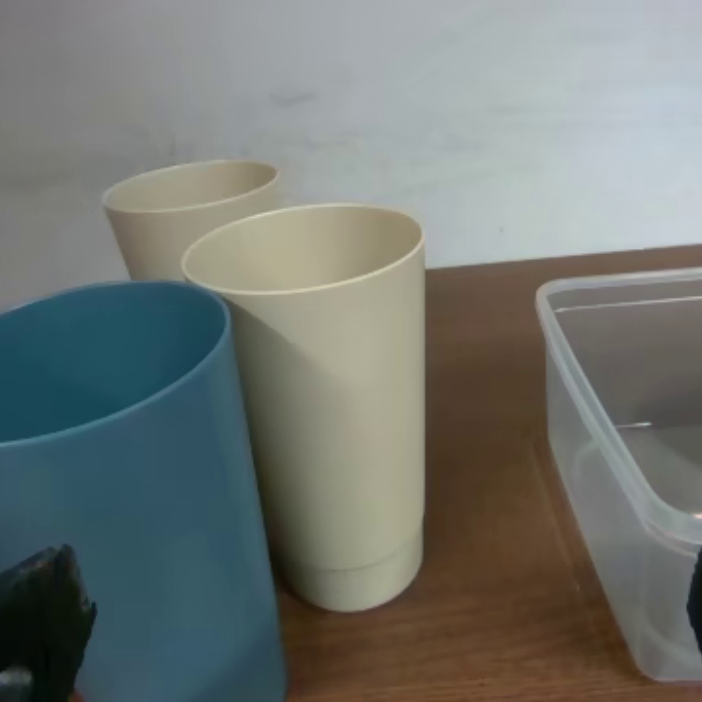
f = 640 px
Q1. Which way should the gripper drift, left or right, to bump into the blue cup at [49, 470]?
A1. Left.

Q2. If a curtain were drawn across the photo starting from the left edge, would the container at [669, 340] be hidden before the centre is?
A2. No.

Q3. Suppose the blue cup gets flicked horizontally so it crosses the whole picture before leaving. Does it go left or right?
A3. Right.

